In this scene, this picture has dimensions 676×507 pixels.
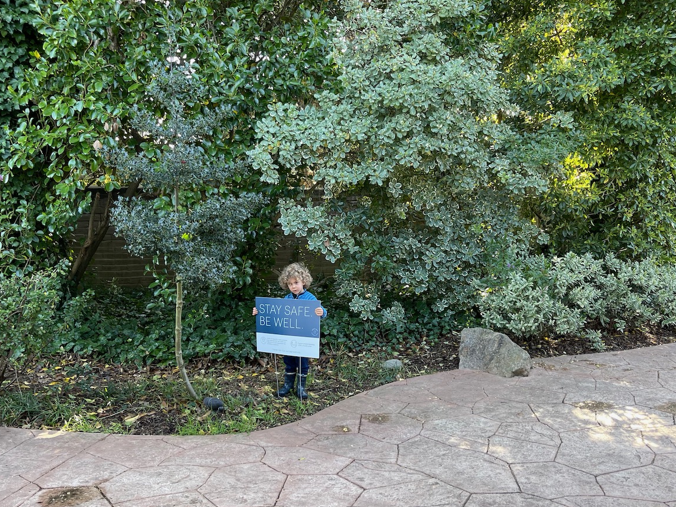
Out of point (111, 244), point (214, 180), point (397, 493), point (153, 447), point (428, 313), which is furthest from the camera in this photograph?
point (111, 244)

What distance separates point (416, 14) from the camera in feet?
19.8

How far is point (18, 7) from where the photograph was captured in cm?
598

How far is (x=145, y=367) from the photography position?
6.09 meters

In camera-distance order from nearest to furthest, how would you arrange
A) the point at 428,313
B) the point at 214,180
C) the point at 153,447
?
1. the point at 153,447
2. the point at 214,180
3. the point at 428,313

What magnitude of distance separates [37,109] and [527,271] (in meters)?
5.19

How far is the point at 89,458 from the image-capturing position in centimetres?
390

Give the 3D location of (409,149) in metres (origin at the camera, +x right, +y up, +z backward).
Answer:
(0.64, 0.94, -5.75)

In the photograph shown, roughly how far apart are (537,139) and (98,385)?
4994 mm

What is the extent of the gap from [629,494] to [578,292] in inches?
132

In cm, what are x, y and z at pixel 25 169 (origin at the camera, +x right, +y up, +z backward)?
(-311, 83, -629)

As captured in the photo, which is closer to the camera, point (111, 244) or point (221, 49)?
point (221, 49)

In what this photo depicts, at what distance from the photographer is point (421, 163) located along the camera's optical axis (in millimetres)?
6156

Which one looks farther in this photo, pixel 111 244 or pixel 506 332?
pixel 111 244

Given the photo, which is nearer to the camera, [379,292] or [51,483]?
[51,483]

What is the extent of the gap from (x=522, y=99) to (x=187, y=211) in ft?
14.1

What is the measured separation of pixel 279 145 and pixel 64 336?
3.01 m

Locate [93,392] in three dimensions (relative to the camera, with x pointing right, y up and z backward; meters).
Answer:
(-2.05, -1.16, -5.26)

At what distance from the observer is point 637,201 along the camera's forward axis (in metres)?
7.69

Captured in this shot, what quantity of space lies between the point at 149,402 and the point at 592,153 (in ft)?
18.4

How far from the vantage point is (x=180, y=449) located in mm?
4069

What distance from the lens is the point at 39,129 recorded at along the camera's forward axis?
5.85 m

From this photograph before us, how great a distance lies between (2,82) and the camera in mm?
6013
